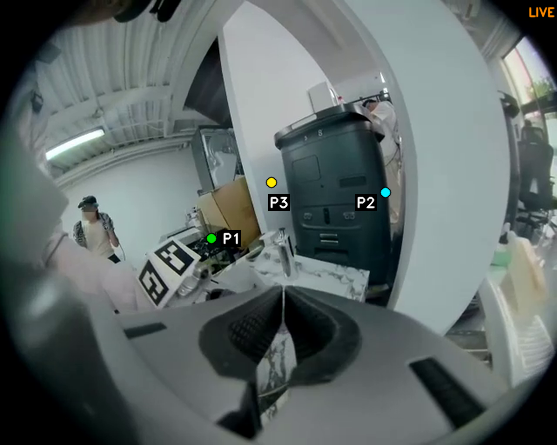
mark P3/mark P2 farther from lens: Mark P3
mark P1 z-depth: 803 mm
